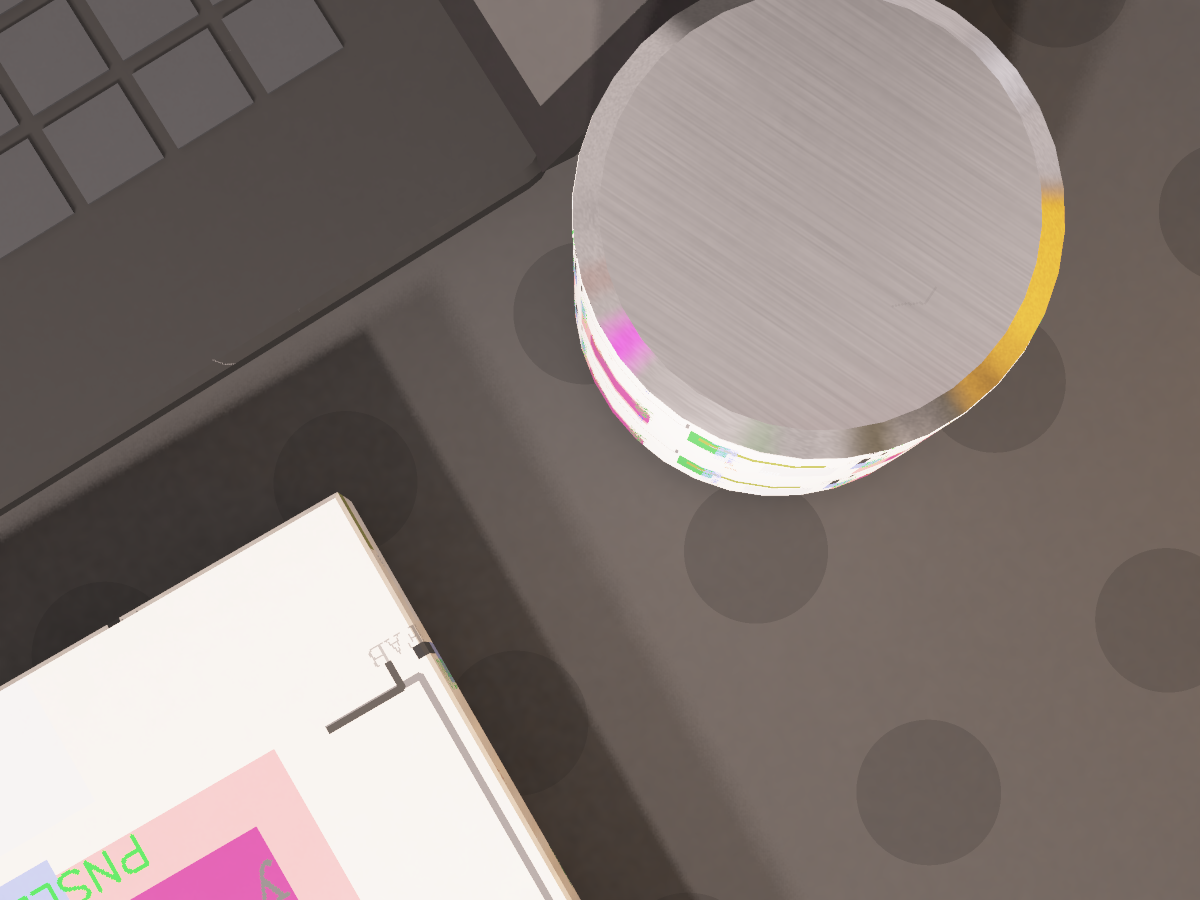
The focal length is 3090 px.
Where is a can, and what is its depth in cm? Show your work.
Position in the image: (810, 236)
Edge pixels: (573, 248), (1061, 248)
Size in the image = 1061 − 573 = 488 px
Actual size ≈ 7.3 cm
Depth = focal length × actual size ÷ size in the image = 3090 × 7.3 ÷ 488 = 46.2 cm
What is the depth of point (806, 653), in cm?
56.4
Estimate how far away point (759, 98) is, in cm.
46.0
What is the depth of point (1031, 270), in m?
0.46
